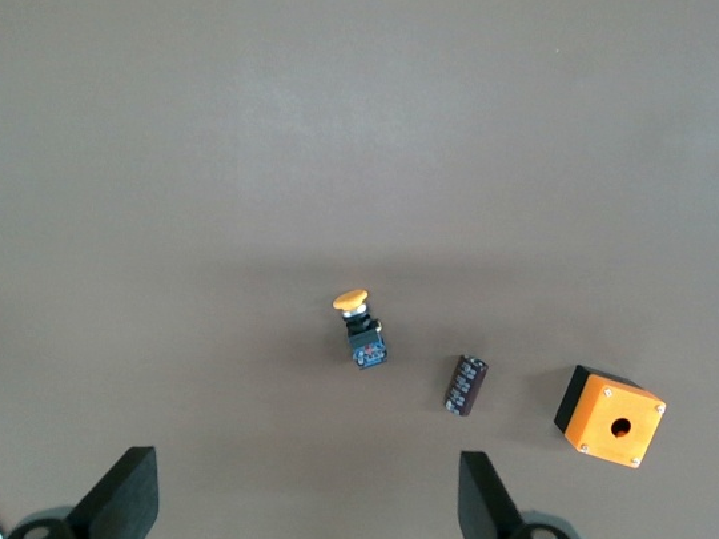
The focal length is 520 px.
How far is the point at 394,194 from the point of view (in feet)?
1.814

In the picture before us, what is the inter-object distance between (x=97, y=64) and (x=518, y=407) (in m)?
0.591

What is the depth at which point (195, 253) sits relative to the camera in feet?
1.832

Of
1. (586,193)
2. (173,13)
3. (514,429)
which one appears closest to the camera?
(173,13)

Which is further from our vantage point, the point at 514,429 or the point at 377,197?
the point at 514,429

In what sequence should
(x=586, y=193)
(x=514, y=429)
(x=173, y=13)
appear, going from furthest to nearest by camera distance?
(x=514, y=429) → (x=586, y=193) → (x=173, y=13)

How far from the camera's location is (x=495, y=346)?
0.584 metres

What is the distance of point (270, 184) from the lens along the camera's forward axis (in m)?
0.548

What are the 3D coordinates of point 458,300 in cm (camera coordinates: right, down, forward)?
(11.0, 3.4, 57.4)

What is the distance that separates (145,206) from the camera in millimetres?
549

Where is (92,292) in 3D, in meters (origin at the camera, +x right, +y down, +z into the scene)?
(-0.297, 0.025, 0.563)

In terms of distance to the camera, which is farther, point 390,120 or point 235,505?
point 235,505

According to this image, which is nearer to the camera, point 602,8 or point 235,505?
point 602,8

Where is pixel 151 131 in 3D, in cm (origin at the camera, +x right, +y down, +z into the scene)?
(-21.9, -14.6, 53.6)

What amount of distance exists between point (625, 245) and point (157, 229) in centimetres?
51.0

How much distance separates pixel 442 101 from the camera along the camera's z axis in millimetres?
538

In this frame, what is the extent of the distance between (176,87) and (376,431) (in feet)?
1.436

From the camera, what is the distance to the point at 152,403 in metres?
0.586

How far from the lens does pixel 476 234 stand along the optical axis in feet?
1.844

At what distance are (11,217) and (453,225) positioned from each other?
1.575ft

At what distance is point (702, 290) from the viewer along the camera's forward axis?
0.578 metres

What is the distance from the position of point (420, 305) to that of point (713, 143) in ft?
1.160

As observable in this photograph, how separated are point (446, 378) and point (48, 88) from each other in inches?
20.88
